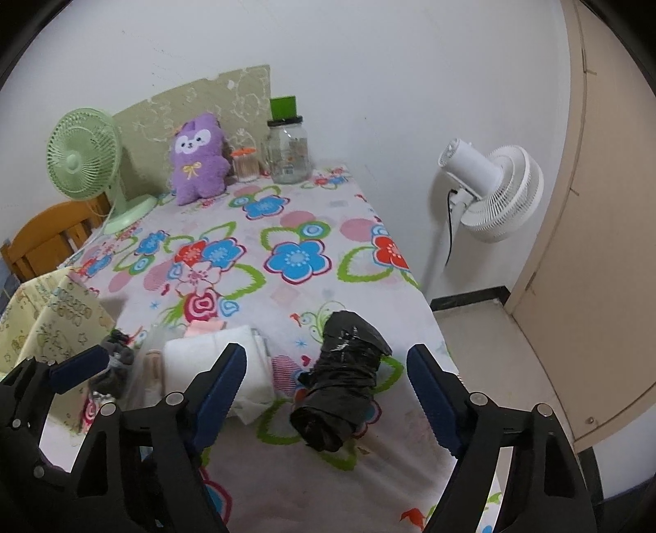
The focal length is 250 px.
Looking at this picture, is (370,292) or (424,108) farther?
(424,108)

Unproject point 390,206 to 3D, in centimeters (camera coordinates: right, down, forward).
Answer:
(19.4, -22.5, 72.0)

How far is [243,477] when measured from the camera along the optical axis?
0.129 m

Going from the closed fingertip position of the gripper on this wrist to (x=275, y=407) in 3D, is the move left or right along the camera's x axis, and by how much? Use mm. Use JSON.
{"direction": "left", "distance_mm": 39}

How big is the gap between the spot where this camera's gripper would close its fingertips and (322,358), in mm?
52

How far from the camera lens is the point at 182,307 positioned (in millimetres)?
253

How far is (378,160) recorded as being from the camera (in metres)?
0.622

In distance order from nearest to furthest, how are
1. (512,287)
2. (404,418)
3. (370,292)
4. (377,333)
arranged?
1. (404,418)
2. (377,333)
3. (370,292)
4. (512,287)

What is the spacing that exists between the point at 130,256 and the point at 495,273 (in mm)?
1324

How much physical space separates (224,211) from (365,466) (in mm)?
440

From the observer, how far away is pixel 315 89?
478 mm

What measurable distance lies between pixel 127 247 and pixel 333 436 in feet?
1.587

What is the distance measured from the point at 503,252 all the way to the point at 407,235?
1.741 ft

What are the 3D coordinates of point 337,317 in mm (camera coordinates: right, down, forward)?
(9, 28, 194)

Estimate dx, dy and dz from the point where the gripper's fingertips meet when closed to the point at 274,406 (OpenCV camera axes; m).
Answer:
(-0.040, 0.059, 0.042)

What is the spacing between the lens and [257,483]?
12.6 cm

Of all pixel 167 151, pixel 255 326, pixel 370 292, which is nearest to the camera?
pixel 255 326

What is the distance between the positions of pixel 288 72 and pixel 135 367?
636 millimetres

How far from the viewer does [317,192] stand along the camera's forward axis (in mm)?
455

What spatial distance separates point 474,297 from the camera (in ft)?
3.636

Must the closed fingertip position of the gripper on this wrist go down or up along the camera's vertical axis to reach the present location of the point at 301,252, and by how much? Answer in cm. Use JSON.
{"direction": "up", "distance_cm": 7.2}

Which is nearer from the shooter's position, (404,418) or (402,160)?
(404,418)

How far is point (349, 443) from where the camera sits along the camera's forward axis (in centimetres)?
14.8

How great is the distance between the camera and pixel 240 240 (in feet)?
1.130

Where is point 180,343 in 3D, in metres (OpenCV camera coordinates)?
(-0.121, 0.052, 0.182)

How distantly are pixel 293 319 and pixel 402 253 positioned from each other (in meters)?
0.690

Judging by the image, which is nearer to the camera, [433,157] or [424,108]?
[424,108]
